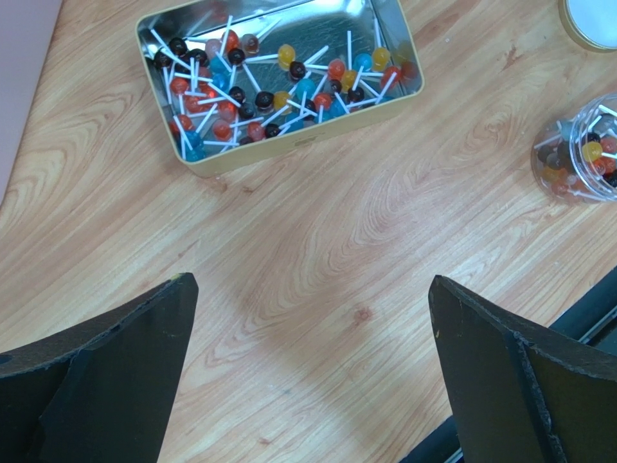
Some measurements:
Prompt: left or right of the jaws: the candies at [265, 100]
A) right
B) left
Response: B)

Prompt: how far ahead along the gripper direction is the candies at [265, 100]
A) 22 centimetres
B) 40 centimetres
C) 72 centimetres
D) 131 centimetres
Response: A)

